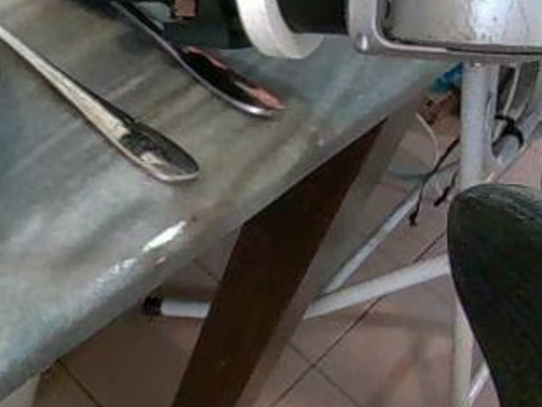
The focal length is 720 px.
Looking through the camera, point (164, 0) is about 25.0 cm away.
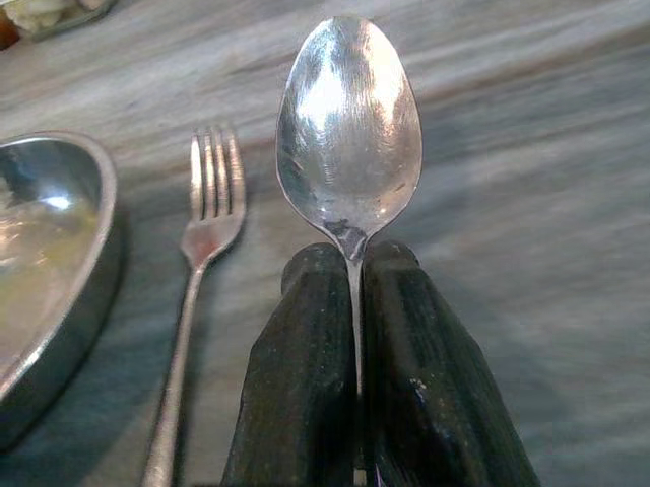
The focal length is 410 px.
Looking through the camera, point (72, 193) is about 16.5 cm away.
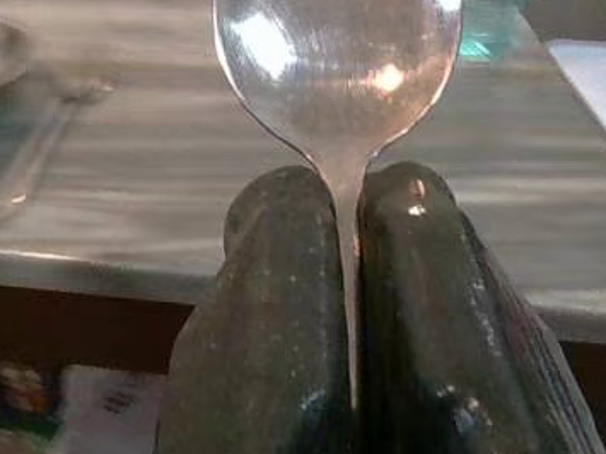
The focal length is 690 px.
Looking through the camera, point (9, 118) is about 33.8 cm away.
